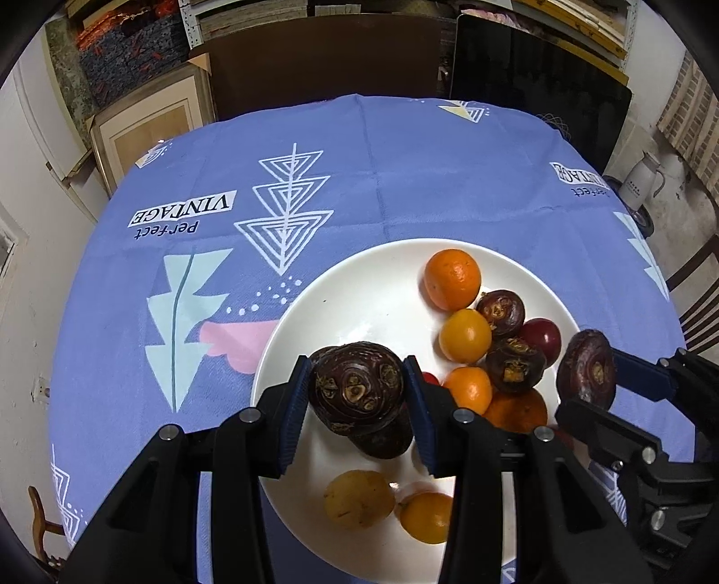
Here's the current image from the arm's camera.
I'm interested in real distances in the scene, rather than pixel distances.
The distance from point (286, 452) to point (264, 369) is ten centimetres.
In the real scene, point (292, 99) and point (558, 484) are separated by one hundred nine centimetres, point to point.
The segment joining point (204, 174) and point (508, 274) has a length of thirty-nine centimetres.
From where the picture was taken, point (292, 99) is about seventy-nine centimetres away.
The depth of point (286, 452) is seven centimetres.
